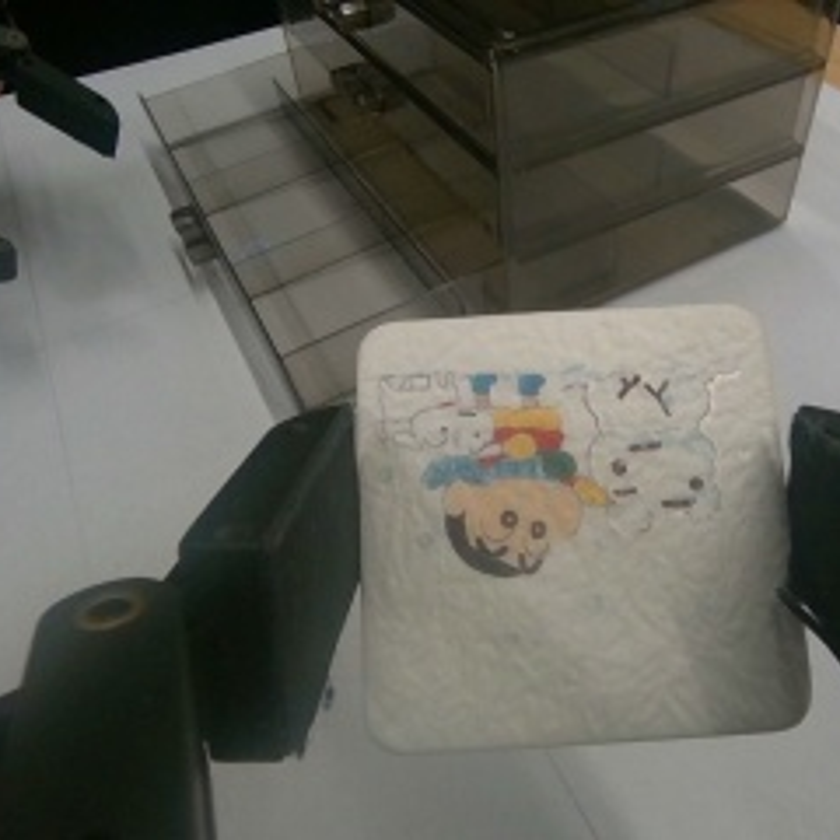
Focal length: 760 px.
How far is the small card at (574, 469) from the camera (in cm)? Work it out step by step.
Real span ≈ 5.1 cm
Edges: (565, 312), (590, 738)
Apparent span = √((590 − 565)² + (738 − 312)²) = 427 px
Depth = focal length × real span / apparent span = 760 × 5.1 / 427 = 9.1 cm
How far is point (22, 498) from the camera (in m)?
0.244
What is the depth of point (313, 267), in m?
0.314
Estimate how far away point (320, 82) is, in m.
0.377
